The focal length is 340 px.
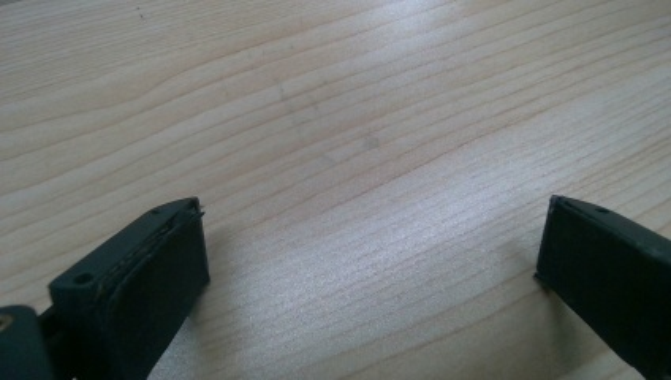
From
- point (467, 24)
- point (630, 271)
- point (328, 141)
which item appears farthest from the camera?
point (467, 24)

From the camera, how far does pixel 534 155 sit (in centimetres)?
11.3

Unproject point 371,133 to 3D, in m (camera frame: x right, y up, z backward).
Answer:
(0.012, 0.019, -0.118)

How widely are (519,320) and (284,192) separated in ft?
0.250

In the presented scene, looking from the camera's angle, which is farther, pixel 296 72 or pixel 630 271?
pixel 296 72

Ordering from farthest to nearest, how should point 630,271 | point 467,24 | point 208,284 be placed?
point 467,24 → point 208,284 → point 630,271

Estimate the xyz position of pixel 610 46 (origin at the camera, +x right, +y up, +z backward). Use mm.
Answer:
(108, 57, -135)

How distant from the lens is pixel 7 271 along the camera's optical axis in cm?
10.0

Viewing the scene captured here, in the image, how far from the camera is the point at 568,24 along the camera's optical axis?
5.53 inches

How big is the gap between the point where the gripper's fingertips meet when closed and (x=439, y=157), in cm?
3.1

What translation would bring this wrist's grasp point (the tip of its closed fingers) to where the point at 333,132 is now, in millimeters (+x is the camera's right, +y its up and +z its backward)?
(-10, 27, -5)

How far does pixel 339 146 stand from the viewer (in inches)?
4.57

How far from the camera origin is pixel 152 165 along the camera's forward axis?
11.4cm

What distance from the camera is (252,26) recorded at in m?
0.142

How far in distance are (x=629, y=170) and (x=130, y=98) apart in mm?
174

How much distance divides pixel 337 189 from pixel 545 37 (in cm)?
10.8

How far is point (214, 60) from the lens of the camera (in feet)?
0.439

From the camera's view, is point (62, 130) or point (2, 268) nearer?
point (2, 268)

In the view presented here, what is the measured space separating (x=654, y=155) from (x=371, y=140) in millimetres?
93

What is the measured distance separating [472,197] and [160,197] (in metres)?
0.099

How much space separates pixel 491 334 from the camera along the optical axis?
9.0 centimetres

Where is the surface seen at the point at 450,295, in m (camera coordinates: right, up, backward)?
(0.032, -0.029, -0.095)

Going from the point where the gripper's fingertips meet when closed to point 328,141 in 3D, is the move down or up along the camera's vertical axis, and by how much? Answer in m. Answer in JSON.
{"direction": "up", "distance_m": 0.024}

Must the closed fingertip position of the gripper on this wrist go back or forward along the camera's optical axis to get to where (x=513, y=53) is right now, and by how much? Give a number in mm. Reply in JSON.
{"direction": "forward", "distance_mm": 20}

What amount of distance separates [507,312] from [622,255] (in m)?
0.037

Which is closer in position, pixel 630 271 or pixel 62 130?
pixel 630 271

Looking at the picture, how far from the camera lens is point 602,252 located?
0.219 ft
